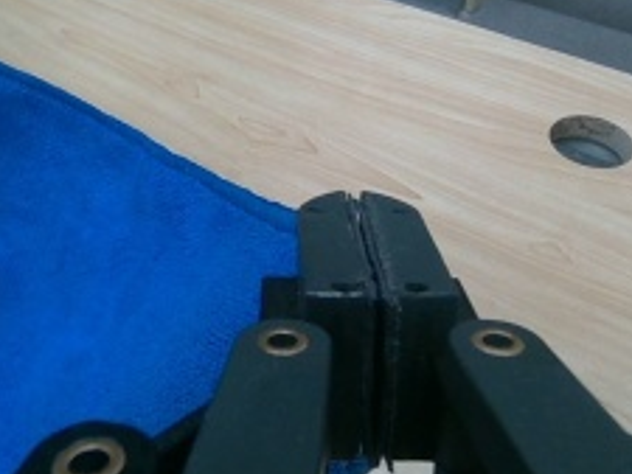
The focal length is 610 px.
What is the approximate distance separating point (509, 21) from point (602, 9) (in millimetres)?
248

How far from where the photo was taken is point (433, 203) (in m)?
0.35

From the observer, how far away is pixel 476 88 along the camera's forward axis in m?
0.41

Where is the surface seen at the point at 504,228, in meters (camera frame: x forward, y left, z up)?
(0.332, -0.101, 0.005)

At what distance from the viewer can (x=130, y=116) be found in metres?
0.40

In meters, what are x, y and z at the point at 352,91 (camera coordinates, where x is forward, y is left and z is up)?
(0.415, -0.025, 0.100)

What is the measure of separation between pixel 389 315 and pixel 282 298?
0.064 feet

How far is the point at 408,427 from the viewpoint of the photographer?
8.2cm

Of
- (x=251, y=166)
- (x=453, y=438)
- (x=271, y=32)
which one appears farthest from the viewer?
(x=271, y=32)

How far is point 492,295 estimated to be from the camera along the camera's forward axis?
304 millimetres

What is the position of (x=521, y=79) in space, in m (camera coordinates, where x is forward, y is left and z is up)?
(0.420, -0.142, 0.109)

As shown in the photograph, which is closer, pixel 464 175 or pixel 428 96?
pixel 464 175

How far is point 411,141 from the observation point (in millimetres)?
380

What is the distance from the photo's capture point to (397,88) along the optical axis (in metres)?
0.42

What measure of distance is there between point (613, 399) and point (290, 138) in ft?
0.74

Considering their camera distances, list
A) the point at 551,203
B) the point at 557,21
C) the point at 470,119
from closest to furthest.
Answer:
the point at 551,203 → the point at 470,119 → the point at 557,21

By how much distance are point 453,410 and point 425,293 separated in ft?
0.05

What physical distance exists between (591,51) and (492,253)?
133.4 cm

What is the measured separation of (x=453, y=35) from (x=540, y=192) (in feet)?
0.56

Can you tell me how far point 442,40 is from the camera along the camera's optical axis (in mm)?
454

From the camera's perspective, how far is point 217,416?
5.8 cm

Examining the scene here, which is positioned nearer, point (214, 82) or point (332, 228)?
point (332, 228)

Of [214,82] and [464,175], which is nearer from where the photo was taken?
[464,175]
